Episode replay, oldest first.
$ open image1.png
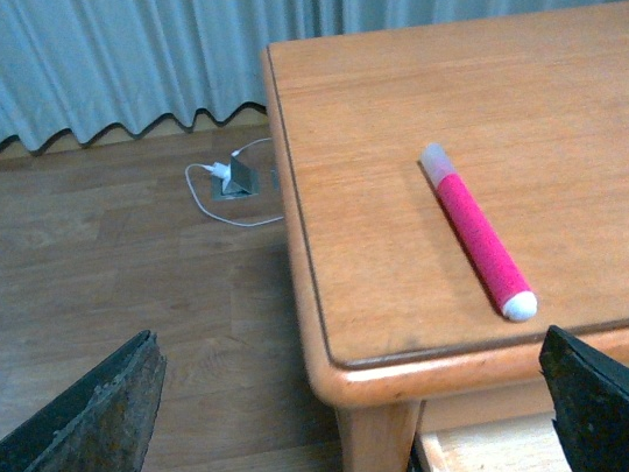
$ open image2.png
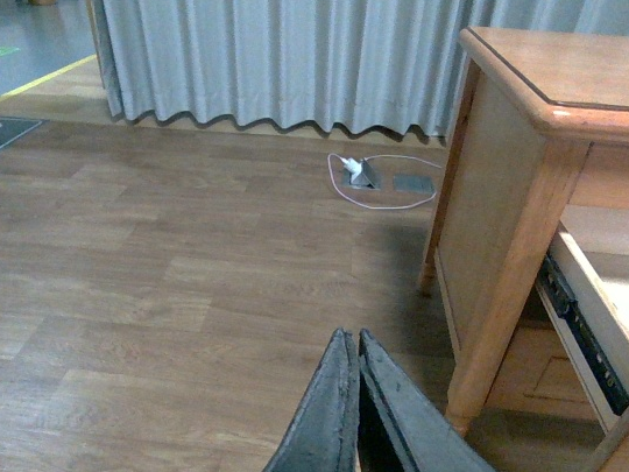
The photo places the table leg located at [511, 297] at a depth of 505 mm.
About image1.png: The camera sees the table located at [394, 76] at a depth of 448 mm.
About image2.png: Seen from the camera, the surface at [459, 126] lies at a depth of 759 mm.
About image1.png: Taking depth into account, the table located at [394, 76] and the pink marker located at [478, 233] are 254 mm apart.
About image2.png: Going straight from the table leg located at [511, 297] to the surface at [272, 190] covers 982 mm.
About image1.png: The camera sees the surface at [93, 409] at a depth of 73 mm.
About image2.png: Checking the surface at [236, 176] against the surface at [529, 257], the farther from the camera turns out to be the surface at [236, 176].
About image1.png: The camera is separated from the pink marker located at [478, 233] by 242 mm.
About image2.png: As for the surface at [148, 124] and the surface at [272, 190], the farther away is the surface at [148, 124].
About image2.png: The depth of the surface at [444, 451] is 66 mm.
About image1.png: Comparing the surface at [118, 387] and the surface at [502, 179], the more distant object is the surface at [502, 179].
